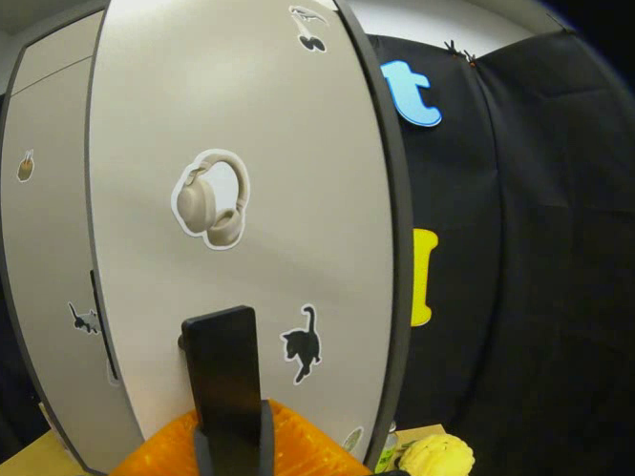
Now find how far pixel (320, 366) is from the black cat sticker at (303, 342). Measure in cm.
2 cm.
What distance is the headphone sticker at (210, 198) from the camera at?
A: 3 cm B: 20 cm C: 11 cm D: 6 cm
C: 11 cm
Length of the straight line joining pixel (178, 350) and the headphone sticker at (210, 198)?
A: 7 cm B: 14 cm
A: 7 cm
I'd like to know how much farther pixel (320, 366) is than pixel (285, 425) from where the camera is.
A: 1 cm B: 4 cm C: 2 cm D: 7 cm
B: 4 cm
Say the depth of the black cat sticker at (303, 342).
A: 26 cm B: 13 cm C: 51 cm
B: 13 cm
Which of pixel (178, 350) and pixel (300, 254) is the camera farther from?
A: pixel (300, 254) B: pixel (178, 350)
A: pixel (300, 254)
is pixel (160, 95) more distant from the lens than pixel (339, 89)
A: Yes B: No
B: No
